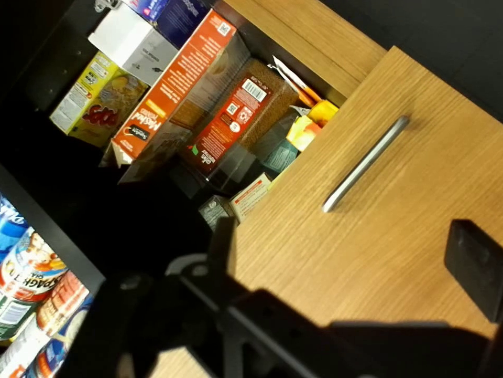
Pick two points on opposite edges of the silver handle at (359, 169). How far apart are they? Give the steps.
Actual size ≈ 9.9 cm
Edges: (323, 211), (407, 116)
Apparent size = √((407 - 323)² + (211 - 116)²) = 127 px
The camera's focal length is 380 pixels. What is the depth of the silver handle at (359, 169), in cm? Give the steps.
Depth = focal length · actual size / apparent size = 380 · 9.9 / 127 = 29.6 cm
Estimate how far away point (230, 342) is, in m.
0.093
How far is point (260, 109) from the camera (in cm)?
52.2
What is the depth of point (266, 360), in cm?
8.3
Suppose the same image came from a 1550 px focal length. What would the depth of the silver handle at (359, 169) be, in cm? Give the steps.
Depth = focal length · actual size / apparent size = 1550 · 9.9 / 127 = 120.8 cm
